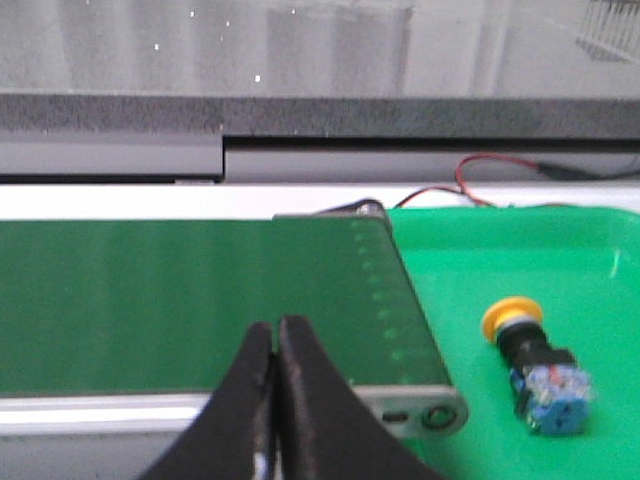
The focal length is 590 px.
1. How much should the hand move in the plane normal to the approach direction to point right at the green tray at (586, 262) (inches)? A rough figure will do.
Right by 10 inches, down by 6 inches
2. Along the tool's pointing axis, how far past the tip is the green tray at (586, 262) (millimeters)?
334 millimeters
